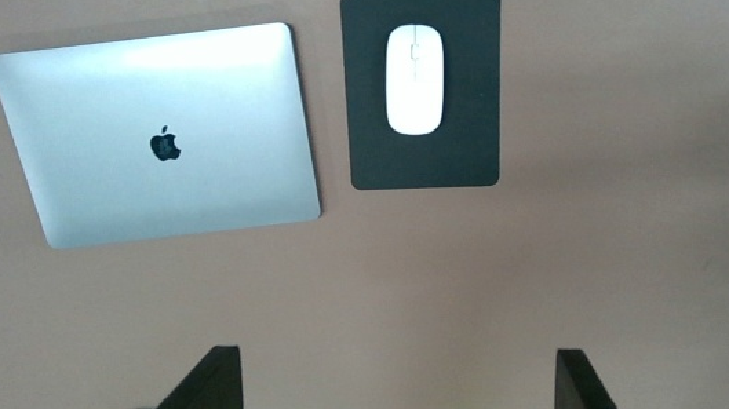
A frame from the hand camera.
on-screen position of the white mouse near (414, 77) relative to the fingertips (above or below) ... Above.
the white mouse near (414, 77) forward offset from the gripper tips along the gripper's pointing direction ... 389 mm.
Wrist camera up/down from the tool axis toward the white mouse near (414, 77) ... Up.
